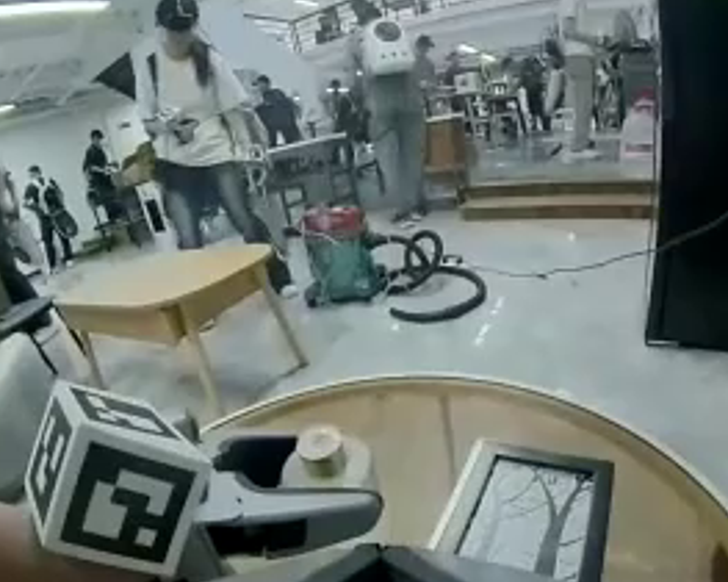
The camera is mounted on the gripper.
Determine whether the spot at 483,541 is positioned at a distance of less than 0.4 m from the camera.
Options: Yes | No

Yes

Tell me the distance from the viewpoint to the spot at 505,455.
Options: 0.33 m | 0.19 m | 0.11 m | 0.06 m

0.33 m

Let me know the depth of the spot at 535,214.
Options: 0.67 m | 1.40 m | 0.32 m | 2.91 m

2.91 m

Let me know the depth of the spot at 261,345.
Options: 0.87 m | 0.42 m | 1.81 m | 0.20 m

1.81 m

